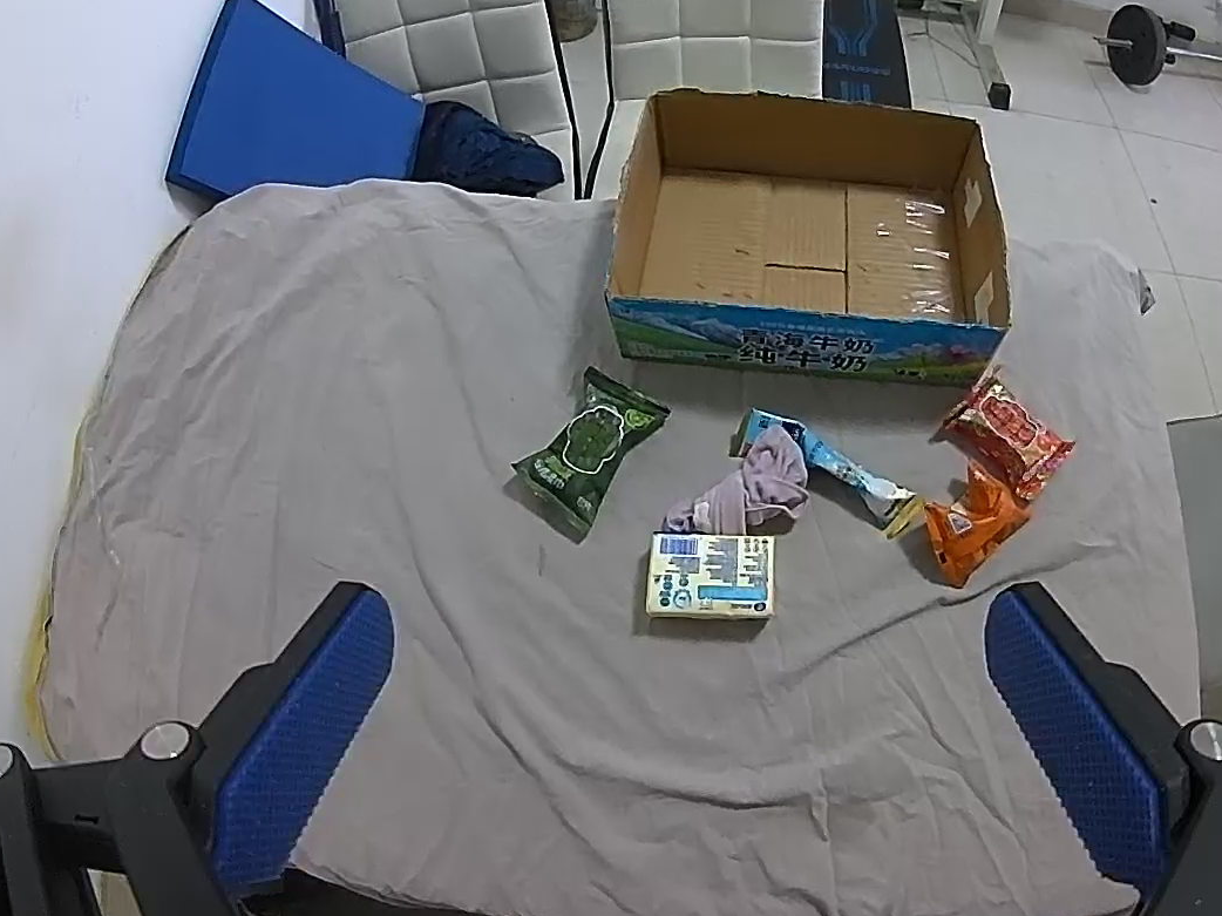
If a cursor moved straight across the picture from right to left, would it pass the cream tissue pack before the orange packet @ (971, 529)?

no

Which direction, right or left, would a camera pan that heads toward the cardboard box @ (806, 217)?

right

If I flick the cardboard box @ (806, 217) sideways toward whichever left-or-right border of the image is farthest, does it go left or right?

left

To bring the green packet @ (590, 453) horizontally closer to the orange packet @ (971, 529), is moving it leftward in the image the wrong way?

yes

